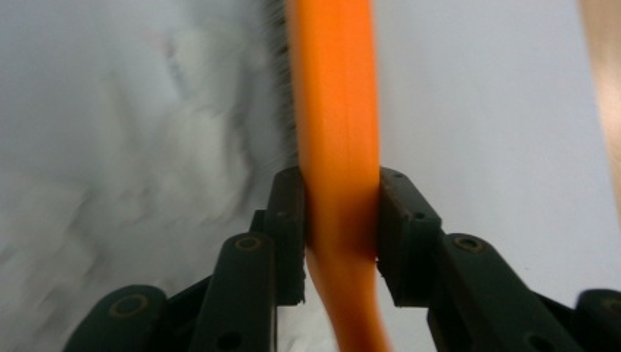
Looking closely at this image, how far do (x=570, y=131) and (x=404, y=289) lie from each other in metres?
0.224

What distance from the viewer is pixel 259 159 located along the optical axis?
0.503 ft

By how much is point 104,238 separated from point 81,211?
0.046 feet

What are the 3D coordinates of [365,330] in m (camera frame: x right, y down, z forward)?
(0.017, 0.047, 0.096)

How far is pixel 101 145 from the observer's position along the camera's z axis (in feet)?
0.435

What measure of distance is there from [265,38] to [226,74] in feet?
0.084

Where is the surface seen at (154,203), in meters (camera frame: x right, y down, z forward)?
(-0.068, 0.012, 0.139)

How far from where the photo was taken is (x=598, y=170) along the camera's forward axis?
0.233 meters

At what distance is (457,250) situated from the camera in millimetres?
69

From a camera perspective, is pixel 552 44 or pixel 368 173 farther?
pixel 552 44

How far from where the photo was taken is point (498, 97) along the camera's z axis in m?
0.200

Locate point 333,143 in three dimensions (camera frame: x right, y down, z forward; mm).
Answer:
(6, -9, 88)

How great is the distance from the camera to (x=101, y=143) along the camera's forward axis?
0.436 ft

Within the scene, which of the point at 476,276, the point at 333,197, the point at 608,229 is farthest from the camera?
the point at 608,229

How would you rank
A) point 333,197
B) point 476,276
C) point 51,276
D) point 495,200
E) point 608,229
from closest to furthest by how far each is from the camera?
point 476,276 < point 333,197 < point 51,276 < point 495,200 < point 608,229

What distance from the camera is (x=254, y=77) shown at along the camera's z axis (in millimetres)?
151

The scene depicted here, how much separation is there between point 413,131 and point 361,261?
0.110 meters

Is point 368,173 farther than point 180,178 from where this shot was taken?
No

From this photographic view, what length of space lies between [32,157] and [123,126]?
35 mm

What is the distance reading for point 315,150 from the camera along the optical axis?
0.089 m

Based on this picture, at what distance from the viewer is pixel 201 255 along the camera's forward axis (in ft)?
0.476

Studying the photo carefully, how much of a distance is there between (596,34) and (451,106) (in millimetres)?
145

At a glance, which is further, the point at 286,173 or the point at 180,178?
the point at 180,178
